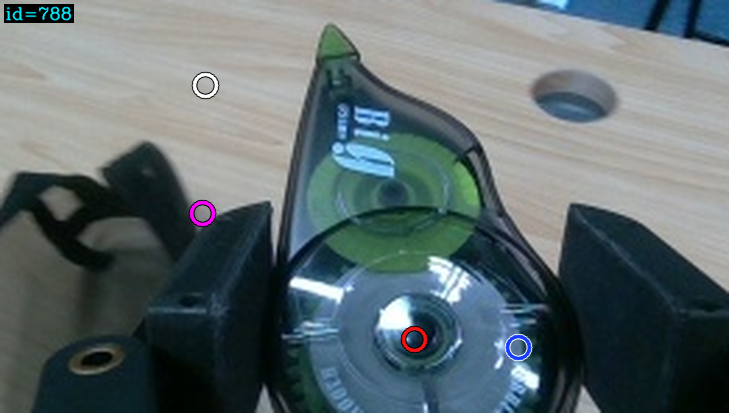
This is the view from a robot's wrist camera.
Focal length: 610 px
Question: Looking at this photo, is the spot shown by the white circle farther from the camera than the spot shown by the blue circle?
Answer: yes

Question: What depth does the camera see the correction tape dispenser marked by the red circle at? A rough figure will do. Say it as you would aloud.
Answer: three inches

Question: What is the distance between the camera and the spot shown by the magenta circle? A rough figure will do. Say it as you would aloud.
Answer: twelve inches

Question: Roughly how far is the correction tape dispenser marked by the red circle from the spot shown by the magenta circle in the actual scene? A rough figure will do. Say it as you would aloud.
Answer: ten inches

